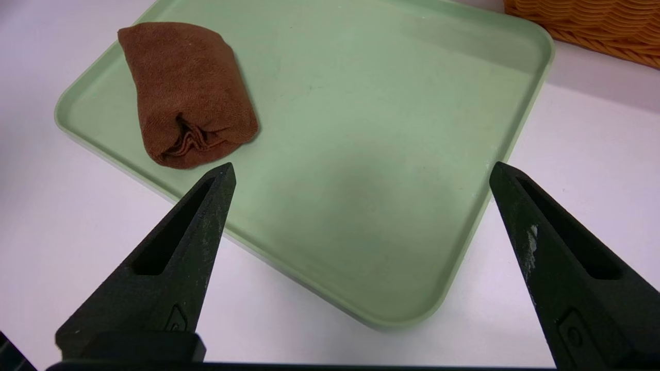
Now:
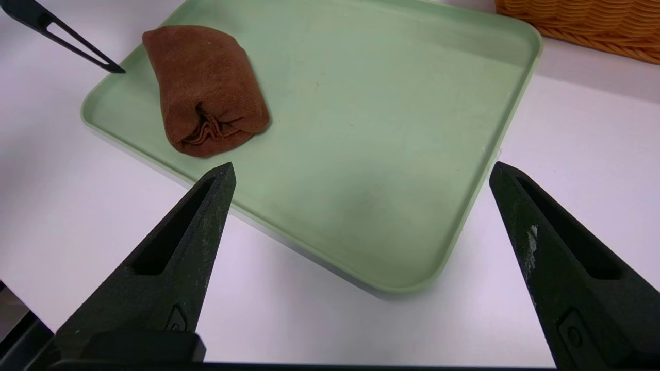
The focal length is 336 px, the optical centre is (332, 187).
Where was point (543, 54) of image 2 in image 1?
[555, 60]
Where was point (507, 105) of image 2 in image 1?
[514, 117]
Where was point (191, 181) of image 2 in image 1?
[173, 196]
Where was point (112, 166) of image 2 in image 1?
[89, 175]
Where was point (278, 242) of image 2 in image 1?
[267, 264]
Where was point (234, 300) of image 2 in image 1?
[220, 328]
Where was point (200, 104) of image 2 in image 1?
[180, 114]
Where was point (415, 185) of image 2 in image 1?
[414, 205]
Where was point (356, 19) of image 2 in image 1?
[353, 14]
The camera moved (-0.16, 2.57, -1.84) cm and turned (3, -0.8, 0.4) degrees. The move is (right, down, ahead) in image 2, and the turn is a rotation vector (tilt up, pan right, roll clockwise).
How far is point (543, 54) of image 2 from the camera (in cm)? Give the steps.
Match in image 1: (555, 60)
Lens distortion: small
Without the rotation = (555, 60) rotated by (-3, 0.8, -0.4) degrees = (557, 77)
Shift in y = 77 − 54 = 23 px
Pixels from centre = 77 − 187 = -110 px
Depth = (focal length × move down − pixels from centre × move ahead) / shift = (336 × 2.57 − (-110) × (-1.84)) / 23 = (863.52 − 202.4) / 23 = 661.12 / 23 = 28.7 cm
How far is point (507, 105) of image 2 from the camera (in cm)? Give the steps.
Match in image 1: (514, 117)
Lens distortion: small
Without the rotation = (514, 117) rotated by (-3, 0.8, -0.4) degrees = (518, 133)
Shift in y = 133 − 105 = 28 px
Pixels from centre = 133 − 187 = -54 px
Depth = (focal length × move down − pixels from centre × move ahead) / shift = (336 × 2.57 − (-54) × (-1.84)) / 28 = (863.52 − 99.36) / 28 = 764.16 / 28 = 27.3 cm
